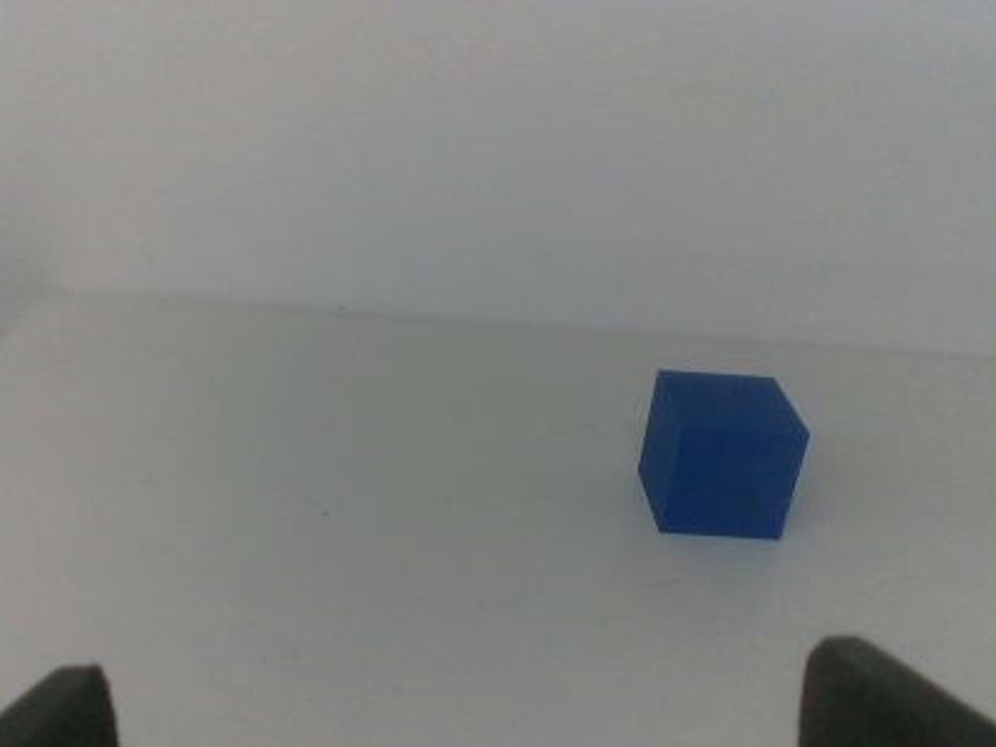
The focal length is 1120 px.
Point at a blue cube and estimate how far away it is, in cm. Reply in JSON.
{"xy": [726, 433], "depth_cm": 43.7}
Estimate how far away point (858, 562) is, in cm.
45.4
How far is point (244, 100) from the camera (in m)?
0.60
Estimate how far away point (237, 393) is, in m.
0.56
